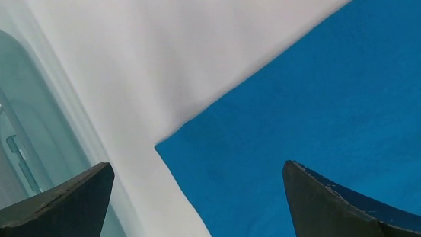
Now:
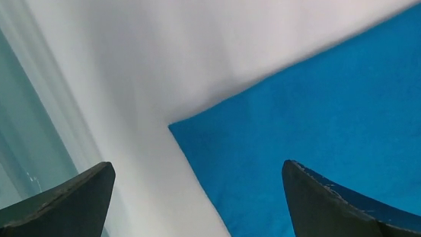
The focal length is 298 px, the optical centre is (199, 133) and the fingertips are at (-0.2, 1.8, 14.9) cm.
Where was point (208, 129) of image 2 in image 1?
[181, 146]
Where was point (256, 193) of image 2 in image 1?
[222, 196]
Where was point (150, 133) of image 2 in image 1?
[144, 153]
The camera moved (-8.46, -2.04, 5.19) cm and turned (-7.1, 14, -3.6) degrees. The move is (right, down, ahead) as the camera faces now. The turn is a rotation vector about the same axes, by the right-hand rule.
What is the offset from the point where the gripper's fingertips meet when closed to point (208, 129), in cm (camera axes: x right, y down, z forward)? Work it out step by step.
Match in image 1: (181, 146)
Lens distortion: small
With the camera's turn undone = (181, 146) rotated by (7.1, -14, 3.6) degrees = (105, 105)
Disparity in x = 105 - 208 = -103 px
Pixels from centre = 105 - 199 = -94 px
Depth = (focal length * move right - pixels from centre * move ahead) / disparity = (298 * (-8.46) - (-94) * 5.19) / (-103) = (-2521.08 - (-487.86)) / (-103) = -2033.22 / (-103) = 19.7 cm
Right of the camera = (x - centre x) * depth / focal length = (208 - 199) * 19.7 / 298 = 0.6 cm
Down from the camera = (y - centre y) * depth / focal length = (129 - 133) * 19.7 / 298 = -0.3 cm
Offset = (right, down, depth) - fingertips = (0.6, -0.3, 19.7) - (-0.2, 1.8, 14.9) = (0.8, -2.1, 4.8) cm
Between the fingers? no
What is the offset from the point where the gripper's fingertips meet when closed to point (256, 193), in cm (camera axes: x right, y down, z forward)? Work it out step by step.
Match in image 1: (222, 196)
Lens distortion: small
With the camera's turn undone = (222, 196) rotated by (7.1, -14, 3.6) degrees = (146, 158)
Disparity in x = 146 - 256 = -110 px
Pixels from centre = 146 - 199 = -53 px
Depth = (focal length * move right - pixels from centre * move ahead) / disparity = (298 * (-8.46) - (-53) * 5.19) / (-110) = (-2521.08 - (-275.07)) / (-110) = -2246.01 / (-110) = 20.4 cm
Right of the camera = (x - centre x) * depth / focal length = (256 - 199) * 20.4 / 298 = 3.9 cm
Down from the camera = (y - centre y) * depth / focal length = (193 - 133) * 20.4 / 298 = 4.1 cm
Offset = (right, down, depth) - fingertips = (3.9, 4.1, 20.4) - (-0.2, 1.8, 14.9) = (4.1, 2.3, 5.5) cm
Between the fingers? no
